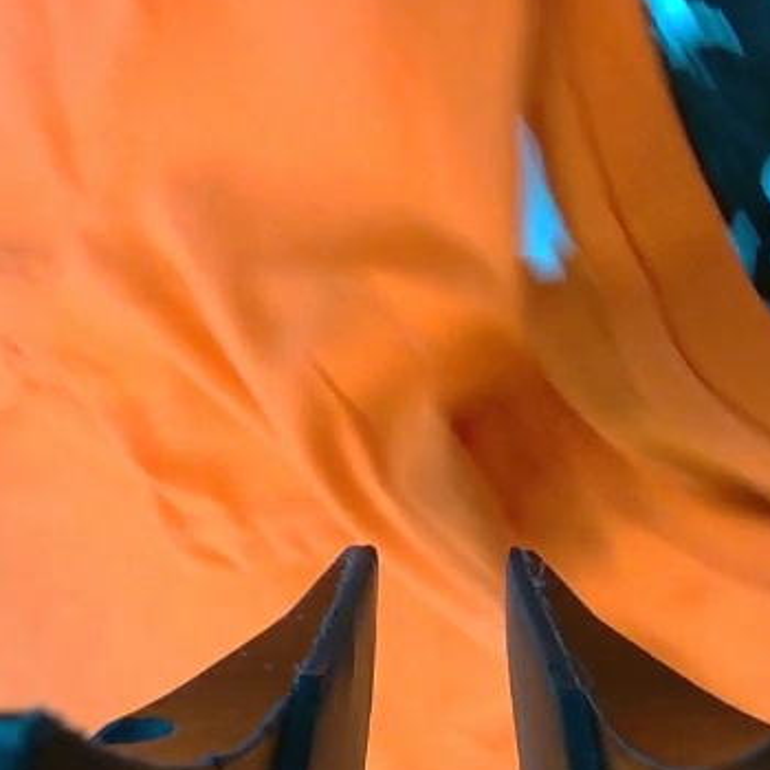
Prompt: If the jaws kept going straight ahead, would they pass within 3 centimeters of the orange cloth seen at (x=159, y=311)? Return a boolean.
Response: False

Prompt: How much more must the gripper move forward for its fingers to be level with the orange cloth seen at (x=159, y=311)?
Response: ~9.9 centimeters.

